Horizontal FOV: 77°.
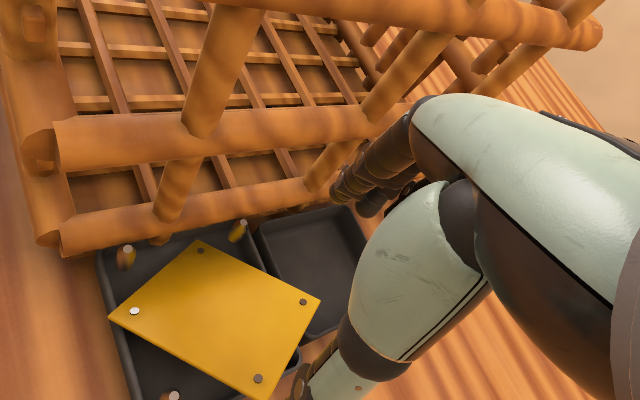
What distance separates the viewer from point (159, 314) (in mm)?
277

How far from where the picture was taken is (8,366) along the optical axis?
0.837 ft

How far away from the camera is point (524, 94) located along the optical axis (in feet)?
2.921

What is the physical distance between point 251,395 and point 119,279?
0.140 m

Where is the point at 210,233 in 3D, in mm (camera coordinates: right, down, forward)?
(-98, 30, 358)

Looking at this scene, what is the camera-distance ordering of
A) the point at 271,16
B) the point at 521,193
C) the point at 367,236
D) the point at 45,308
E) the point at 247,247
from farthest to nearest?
the point at 271,16, the point at 367,236, the point at 247,247, the point at 45,308, the point at 521,193

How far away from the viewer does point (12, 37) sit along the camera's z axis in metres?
0.178

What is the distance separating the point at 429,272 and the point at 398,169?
3.15 inches

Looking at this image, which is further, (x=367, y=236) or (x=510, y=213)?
(x=367, y=236)

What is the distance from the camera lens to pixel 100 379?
27.4 centimetres

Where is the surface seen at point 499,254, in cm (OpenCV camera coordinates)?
(3.2, 1.0, 7.2)

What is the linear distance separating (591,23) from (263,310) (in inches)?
13.89

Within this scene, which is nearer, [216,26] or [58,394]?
[216,26]

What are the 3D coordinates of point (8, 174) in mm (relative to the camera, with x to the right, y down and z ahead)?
(-243, -20, 313)

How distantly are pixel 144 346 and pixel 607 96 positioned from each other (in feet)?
8.578

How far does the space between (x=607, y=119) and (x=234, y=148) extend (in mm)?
2576

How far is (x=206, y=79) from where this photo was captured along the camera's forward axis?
0.184 meters

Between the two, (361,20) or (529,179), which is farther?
(361,20)

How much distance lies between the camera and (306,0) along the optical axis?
0.525 ft

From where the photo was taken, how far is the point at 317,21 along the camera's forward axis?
0.591 meters

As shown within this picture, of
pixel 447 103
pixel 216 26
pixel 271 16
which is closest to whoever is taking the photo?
pixel 447 103

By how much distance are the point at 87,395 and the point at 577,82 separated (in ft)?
8.845

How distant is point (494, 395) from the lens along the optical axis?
1.391 ft
